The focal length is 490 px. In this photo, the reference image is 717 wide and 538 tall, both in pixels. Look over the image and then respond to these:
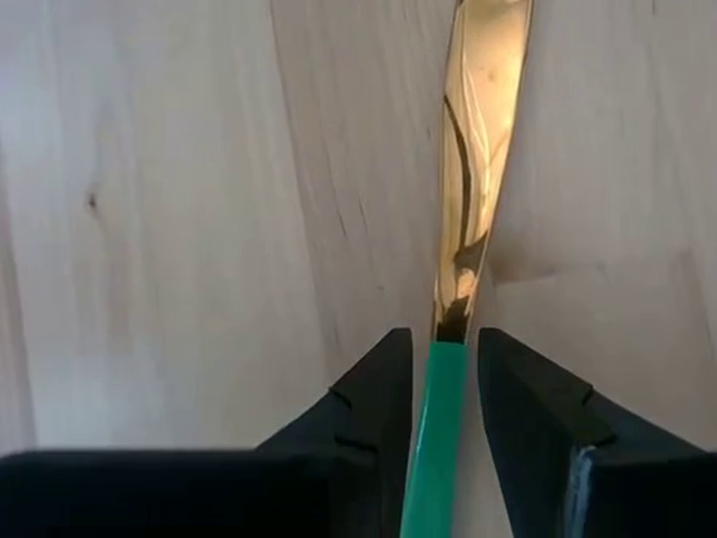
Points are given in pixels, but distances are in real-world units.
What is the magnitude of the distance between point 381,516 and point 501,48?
11.2 centimetres

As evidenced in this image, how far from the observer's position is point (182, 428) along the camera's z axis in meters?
0.15

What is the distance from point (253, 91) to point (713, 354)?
0.14 metres

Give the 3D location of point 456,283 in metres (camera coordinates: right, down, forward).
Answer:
(0.025, 0.004, 0.121)

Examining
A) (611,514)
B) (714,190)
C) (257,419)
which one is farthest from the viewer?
(257,419)

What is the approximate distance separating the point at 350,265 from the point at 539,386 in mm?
74

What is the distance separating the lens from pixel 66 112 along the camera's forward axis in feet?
0.55

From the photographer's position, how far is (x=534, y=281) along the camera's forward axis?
0.12m

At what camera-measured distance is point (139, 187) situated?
15.7 centimetres

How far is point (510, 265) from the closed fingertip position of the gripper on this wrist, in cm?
3.2

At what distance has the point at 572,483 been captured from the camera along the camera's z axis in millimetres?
60

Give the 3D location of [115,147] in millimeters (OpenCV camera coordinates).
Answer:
(-76, -38, 160)

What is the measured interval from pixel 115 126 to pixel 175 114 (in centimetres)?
2.1

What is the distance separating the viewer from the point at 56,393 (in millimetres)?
162

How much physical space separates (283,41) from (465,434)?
0.401ft

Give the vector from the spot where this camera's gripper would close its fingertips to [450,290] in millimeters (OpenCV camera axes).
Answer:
(3, -13, 14)

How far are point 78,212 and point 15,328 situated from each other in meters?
0.04

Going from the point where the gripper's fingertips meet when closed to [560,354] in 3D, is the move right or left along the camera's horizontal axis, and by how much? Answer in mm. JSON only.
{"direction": "right", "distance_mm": 31}

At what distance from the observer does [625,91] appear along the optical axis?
11.9cm

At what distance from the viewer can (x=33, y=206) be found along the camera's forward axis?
168 mm

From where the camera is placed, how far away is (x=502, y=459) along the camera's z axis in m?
0.09

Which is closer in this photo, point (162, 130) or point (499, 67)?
point (499, 67)

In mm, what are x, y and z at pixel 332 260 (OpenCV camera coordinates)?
(-7, -2, 139)

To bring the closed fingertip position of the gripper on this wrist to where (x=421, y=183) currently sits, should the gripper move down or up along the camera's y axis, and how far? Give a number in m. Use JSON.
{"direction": "up", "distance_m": 0.042}

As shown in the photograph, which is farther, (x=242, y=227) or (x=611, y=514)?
(x=242, y=227)

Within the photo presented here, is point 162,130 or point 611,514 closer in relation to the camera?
point 611,514

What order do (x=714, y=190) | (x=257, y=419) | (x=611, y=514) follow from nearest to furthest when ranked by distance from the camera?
(x=611, y=514) → (x=714, y=190) → (x=257, y=419)
